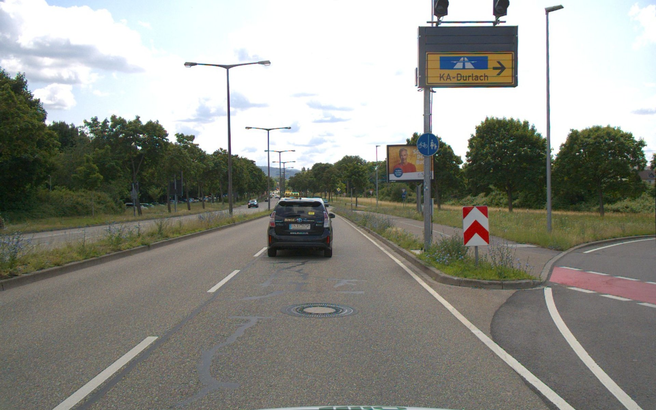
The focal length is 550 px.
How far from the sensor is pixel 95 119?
2220 inches

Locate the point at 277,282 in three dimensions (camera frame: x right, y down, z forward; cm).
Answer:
(-104, 145, 1041)

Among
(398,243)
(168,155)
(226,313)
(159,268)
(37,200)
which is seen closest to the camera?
(226,313)

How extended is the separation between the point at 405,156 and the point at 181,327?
3746 centimetres

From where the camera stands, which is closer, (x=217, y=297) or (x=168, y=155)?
(x=217, y=297)

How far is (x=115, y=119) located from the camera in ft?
185

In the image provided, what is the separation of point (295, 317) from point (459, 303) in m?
2.74

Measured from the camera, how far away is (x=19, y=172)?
166ft

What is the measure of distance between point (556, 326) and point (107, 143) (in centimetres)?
5543

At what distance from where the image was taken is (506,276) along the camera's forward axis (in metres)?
10.4

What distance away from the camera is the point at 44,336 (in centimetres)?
627

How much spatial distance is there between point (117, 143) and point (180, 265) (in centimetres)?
5026

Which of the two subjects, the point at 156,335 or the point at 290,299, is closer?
the point at 156,335

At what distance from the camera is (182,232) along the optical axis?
70.5 ft

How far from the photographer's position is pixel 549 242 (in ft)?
61.4

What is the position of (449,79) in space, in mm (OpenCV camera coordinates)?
(3047, -3058, 14505)

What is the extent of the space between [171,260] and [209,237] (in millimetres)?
9144

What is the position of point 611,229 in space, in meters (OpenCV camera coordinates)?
(12.39, 1.17, 24.57)

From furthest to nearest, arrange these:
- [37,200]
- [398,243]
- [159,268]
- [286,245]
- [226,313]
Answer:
[37,200] > [398,243] > [286,245] > [159,268] > [226,313]

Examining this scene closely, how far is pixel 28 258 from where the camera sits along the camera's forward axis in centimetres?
1137

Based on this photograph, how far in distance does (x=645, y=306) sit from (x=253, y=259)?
8.86m

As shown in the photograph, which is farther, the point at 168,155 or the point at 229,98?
the point at 168,155

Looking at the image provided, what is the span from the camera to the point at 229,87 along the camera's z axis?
36605 millimetres
